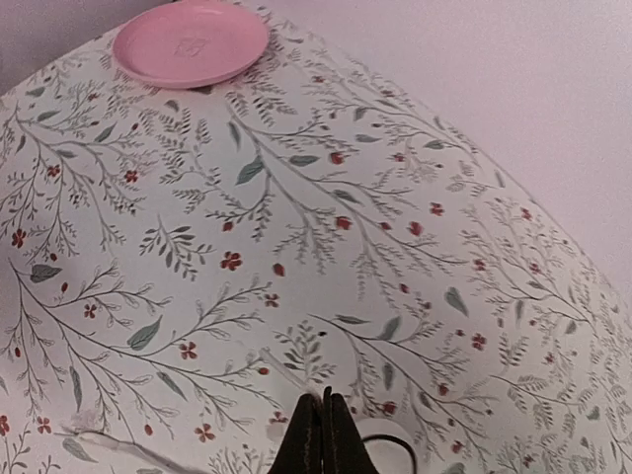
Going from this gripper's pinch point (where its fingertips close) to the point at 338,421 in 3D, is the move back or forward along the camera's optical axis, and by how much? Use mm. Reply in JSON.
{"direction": "back", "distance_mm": 18}

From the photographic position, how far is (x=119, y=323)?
22.0cm

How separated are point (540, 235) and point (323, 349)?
0.313 m

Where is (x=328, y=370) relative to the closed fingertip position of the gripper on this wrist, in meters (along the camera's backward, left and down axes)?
(-0.149, -0.007, 0.051)

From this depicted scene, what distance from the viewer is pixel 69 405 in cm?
18.2

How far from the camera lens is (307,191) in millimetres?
309

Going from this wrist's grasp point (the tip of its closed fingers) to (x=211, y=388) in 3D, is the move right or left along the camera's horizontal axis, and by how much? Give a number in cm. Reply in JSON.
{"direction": "left", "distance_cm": 7.7}

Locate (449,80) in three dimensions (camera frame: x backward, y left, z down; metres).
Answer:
(-0.368, -0.165, -0.193)

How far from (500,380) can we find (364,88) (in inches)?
14.49

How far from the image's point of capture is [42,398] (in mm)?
176

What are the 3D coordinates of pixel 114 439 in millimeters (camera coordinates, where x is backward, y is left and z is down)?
(-181, 147, 148)

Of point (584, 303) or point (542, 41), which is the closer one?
point (542, 41)

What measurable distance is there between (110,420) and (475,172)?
0.447m

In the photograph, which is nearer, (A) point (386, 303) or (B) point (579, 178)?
(A) point (386, 303)

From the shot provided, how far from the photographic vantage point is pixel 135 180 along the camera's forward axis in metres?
0.274

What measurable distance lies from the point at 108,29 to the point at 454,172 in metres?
0.581

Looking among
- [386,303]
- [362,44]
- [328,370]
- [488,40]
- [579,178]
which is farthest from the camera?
[362,44]

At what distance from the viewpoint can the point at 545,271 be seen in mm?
339

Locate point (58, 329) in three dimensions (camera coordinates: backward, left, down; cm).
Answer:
(-20.3, 20.3, 7.4)

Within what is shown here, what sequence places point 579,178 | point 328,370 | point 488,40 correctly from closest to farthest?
point 328,370, point 488,40, point 579,178

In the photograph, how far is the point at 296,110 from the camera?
354 millimetres

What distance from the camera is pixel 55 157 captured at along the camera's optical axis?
0.263 m

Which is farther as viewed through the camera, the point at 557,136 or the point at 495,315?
the point at 557,136

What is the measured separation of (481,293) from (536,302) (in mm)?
85

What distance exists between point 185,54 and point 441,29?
0.312 meters

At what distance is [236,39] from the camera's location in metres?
0.376

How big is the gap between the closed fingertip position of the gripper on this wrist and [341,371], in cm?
16.0
